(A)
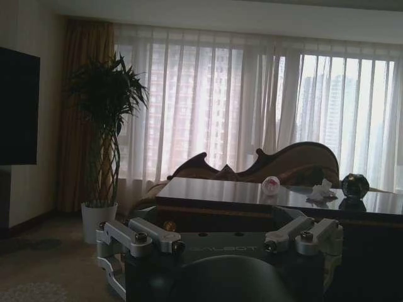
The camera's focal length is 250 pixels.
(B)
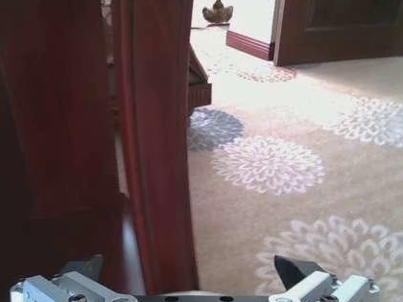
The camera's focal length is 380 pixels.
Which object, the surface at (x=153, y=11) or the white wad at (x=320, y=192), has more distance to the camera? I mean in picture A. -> the surface at (x=153, y=11)
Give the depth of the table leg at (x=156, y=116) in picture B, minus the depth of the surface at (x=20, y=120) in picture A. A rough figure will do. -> -1.7 m
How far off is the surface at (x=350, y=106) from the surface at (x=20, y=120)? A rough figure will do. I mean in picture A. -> 3.5 m
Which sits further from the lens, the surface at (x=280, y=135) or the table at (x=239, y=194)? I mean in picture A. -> the surface at (x=280, y=135)
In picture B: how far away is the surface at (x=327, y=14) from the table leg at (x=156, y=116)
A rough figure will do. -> 1.8 m
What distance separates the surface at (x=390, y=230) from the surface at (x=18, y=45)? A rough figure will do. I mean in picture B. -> 0.9 m
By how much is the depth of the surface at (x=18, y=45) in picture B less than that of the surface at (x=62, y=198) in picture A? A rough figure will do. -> 2.2 m
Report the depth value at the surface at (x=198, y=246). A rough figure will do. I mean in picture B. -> 0.8 m
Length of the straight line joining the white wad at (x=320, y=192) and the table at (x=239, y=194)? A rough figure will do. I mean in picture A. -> 0.4 m
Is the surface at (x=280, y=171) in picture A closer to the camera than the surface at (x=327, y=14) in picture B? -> no
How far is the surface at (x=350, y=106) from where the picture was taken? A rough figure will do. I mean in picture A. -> 3.0 m
